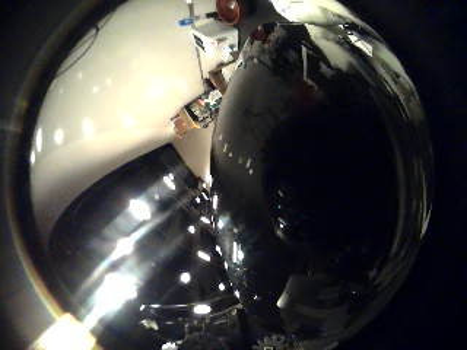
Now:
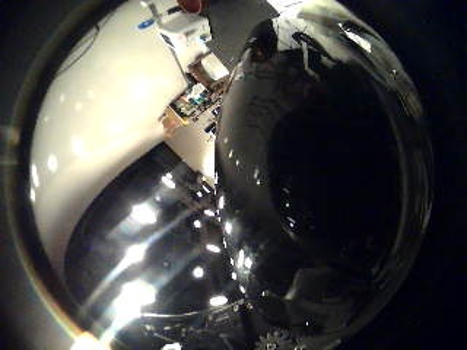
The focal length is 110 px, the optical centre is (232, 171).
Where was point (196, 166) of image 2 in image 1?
[198, 173]
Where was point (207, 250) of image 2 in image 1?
[198, 256]
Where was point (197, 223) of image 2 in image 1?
[192, 229]
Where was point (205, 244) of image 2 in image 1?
[196, 250]
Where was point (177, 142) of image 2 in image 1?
[185, 144]
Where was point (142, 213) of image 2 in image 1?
[139, 209]
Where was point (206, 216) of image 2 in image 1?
[201, 223]
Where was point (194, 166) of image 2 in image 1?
[197, 172]
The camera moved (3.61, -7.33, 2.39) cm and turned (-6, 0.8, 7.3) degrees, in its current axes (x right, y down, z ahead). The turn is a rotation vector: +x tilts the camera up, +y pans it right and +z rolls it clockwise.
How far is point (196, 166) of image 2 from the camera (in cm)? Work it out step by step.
Match in image 1: (198, 173)
Lens distortion: small
With the camera's turn undone = (198, 173) rotated by (6, -0.8, -7.3) degrees = (196, 166)
Disparity in x = 196 - 196 = 0 px, too small to triangulate
Depth ≈ 591.3 cm
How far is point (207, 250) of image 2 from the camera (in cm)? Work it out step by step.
Match in image 1: (198, 256)
Lens distortion: too large to triangulate
Depth ≈ 338.4 cm
